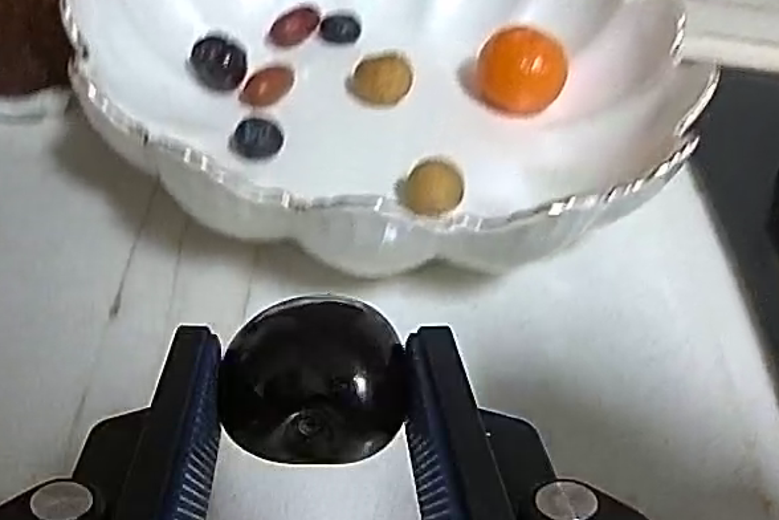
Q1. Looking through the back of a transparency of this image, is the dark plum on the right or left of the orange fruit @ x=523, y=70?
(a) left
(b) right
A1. (b)

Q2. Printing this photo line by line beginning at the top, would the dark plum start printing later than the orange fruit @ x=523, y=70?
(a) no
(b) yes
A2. (b)

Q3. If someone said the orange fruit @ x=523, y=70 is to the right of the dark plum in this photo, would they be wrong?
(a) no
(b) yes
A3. (a)

